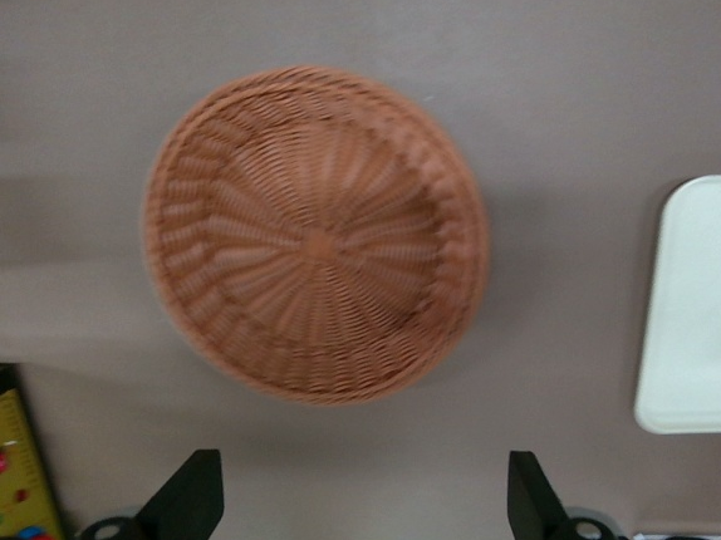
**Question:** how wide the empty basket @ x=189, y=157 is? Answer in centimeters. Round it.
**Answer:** The empty basket @ x=189, y=157: about 29 centimeters.

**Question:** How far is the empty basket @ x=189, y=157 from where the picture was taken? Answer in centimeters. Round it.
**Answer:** Roughly 40 centimeters.

